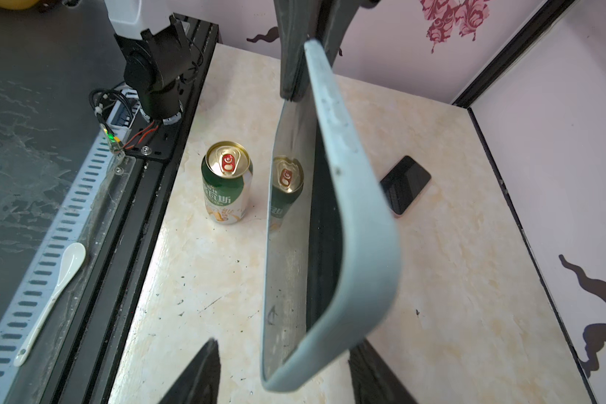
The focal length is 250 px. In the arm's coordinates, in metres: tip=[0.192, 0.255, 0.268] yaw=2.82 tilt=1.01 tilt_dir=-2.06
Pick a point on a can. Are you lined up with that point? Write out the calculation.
Can: pixel (226, 179)
Where the gripper would land, going straight down: (287, 353)
Offset right in the image: about -0.037 m
Offset up in the image: about 0.177 m
Image right, in the arm's axes = (cos(yaw), sin(yaw)) = (cos(2.82), sin(2.82)) = (-0.949, 0.316)
Image up, in the arm's axes = (-sin(yaw), cos(yaw)) = (-0.316, -0.949)
Move = offset right * image right + offset up * image up = -0.037 * (-0.949, 0.316) + 0.177 * (-0.316, -0.949) = (-0.021, -0.180) m
Goal = tip + move = (0.192, 0.255) + (-0.021, -0.180) = (0.171, 0.075) m
Length of the move = sqrt((-0.021)^2 + (-0.180)^2) = 0.181 m
Lined up (within 0.02 m)? 0.181 >= 0.02, so no
